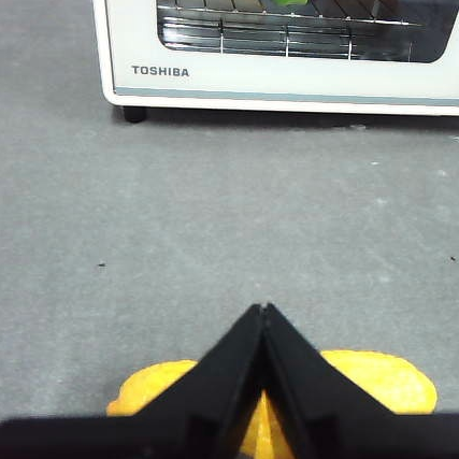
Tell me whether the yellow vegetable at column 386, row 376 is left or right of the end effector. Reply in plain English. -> With the gripper as reference, the yellow vegetable at column 386, row 376 sits to the right.
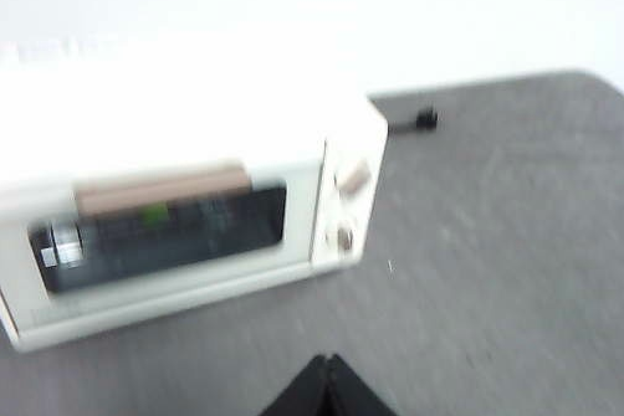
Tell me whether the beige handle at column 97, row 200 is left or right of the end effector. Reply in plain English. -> With the gripper as reference, the beige handle at column 97, row 200 sits to the left.
